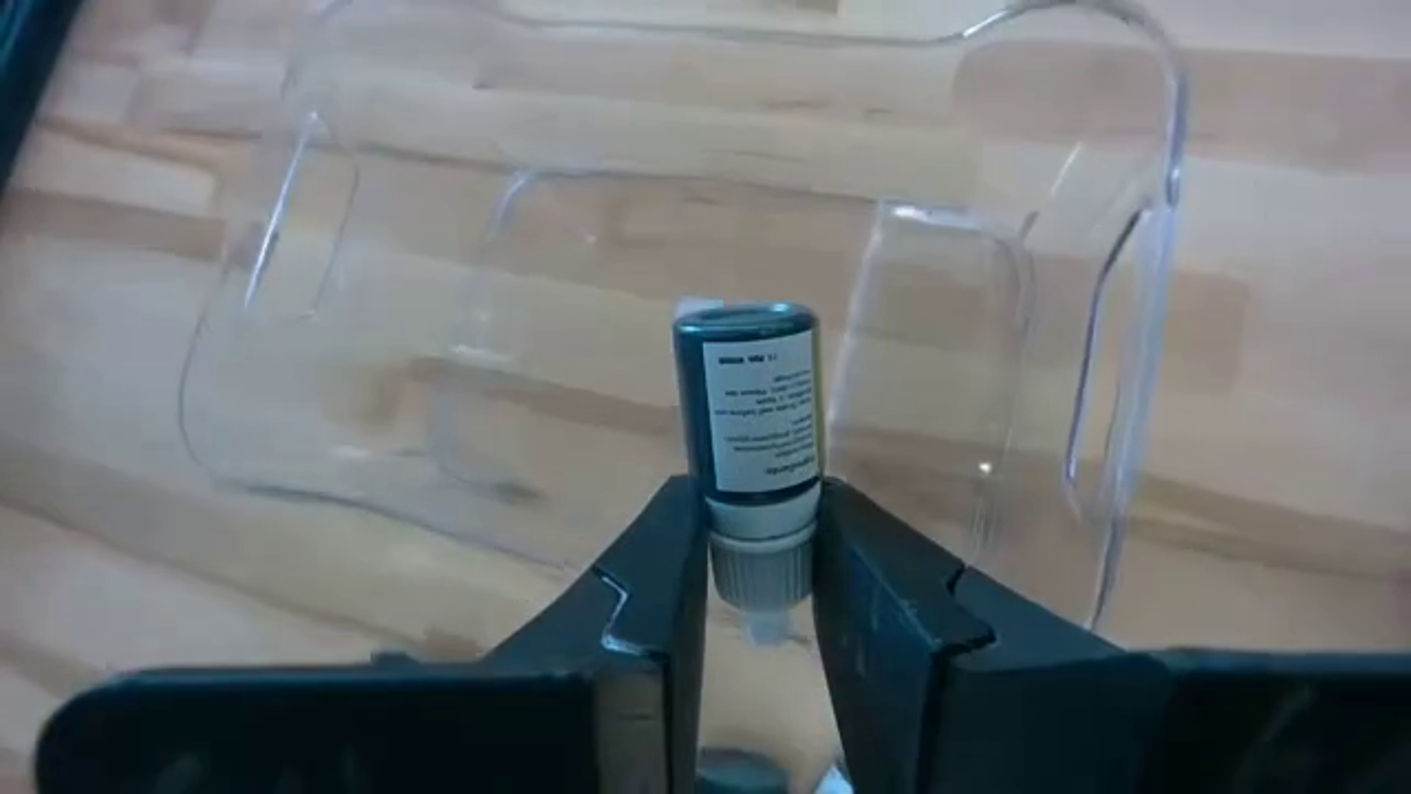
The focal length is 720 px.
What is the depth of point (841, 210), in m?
0.286
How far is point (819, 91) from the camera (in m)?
0.298
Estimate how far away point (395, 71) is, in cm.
35.7
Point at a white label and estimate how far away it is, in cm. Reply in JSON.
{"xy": [757, 371], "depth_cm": 8.9}
